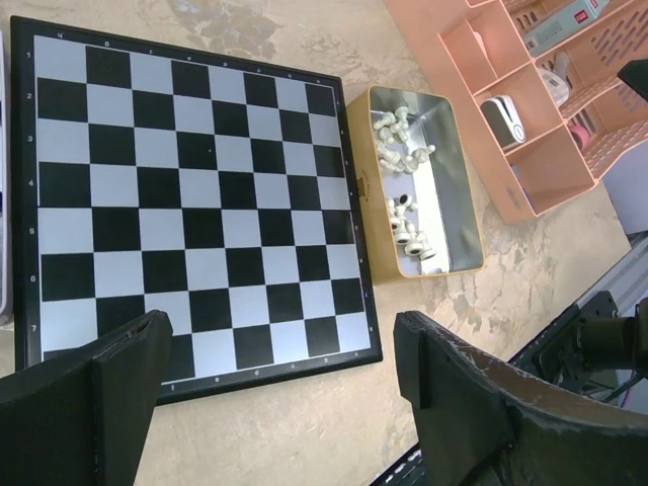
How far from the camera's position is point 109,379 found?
0.322 feet

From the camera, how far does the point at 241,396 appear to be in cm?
34.1

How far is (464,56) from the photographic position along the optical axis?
0.513 m

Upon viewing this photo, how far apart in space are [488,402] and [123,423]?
0.281ft

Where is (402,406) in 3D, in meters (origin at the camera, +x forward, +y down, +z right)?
(0.418, 0.157, 0.075)

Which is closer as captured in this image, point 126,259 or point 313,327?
point 126,259

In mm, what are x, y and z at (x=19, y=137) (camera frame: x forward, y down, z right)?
(285, -71, -206)

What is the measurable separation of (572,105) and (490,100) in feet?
0.549

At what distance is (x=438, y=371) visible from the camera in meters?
0.108

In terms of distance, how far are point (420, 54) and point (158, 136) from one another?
34.4 centimetres

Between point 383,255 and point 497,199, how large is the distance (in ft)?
0.743

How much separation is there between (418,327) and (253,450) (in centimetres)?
26.4

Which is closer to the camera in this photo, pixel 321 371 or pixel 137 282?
pixel 137 282

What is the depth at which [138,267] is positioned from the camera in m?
0.306

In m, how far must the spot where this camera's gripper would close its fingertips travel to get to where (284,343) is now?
0.212

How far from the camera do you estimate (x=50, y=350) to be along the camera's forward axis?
0.881 feet

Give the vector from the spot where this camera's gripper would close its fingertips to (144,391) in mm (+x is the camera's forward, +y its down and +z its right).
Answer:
(-28, 15, -38)

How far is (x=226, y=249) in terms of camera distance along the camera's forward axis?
34.3cm

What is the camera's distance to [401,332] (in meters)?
0.146

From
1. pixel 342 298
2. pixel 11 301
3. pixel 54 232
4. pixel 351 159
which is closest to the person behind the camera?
pixel 11 301

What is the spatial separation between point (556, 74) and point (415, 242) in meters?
0.431

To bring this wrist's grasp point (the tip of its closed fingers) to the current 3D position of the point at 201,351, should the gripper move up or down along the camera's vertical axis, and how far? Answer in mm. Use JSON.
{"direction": "down", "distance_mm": 54}

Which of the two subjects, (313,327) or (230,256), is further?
(313,327)

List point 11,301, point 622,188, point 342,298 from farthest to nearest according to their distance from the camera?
point 622,188 → point 342,298 → point 11,301

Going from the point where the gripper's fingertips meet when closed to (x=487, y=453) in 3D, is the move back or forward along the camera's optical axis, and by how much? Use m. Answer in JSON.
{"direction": "back", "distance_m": 0.067}

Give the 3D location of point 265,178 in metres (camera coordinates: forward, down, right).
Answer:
(0.374, -0.055, -0.050)

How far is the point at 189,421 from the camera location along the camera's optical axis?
1.041 ft
